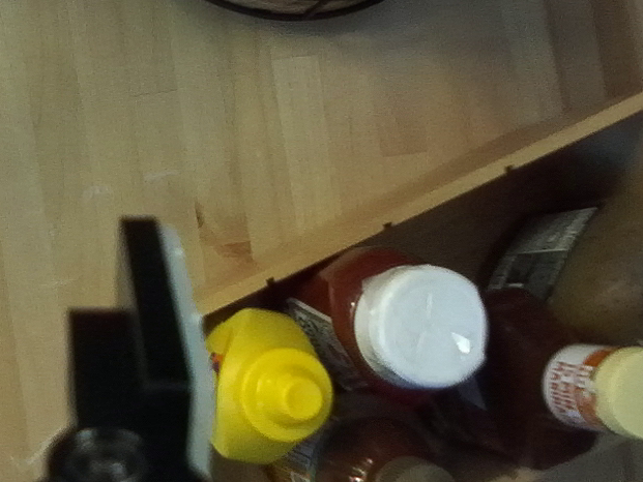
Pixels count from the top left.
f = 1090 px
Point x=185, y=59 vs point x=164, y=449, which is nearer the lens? That's point x=164, y=449.
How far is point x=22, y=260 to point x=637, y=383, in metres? Somewhere around 0.304 meters.
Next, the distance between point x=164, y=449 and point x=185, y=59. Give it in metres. That's roughly 0.520 meters.
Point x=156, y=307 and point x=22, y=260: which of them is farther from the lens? It would be point x=22, y=260.
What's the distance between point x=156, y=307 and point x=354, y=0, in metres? It's about 0.505 meters.
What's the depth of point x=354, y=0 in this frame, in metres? Point x=354, y=0 sits about 0.623 meters away.
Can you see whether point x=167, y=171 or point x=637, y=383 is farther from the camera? That would be point x=167, y=171.
